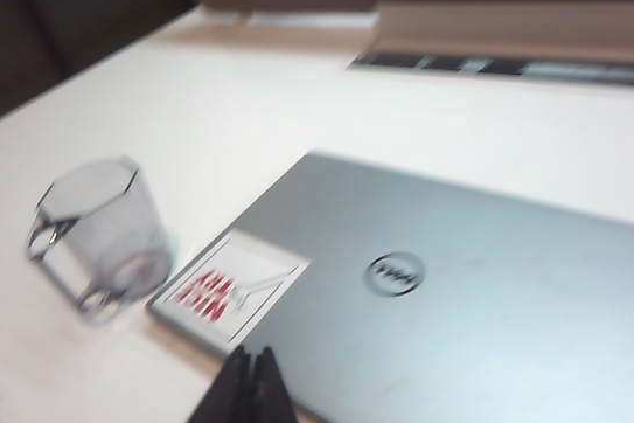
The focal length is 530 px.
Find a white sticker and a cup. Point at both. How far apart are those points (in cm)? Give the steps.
White sticker: pixel (239, 279), depth ≈ 41.7 cm
Cup: pixel (96, 210), depth ≈ 39.3 cm
Gap across the image ≈ 11.7 cm
Depth gap = 41.7 − 39.3 = 2.4 cm
Total distance = √(gap across the image² + depth gap²) = √(11.7² + 2.4²) = 11.9 cm
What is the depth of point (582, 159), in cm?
47.2
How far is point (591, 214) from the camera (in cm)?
39.3
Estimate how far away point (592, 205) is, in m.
0.42
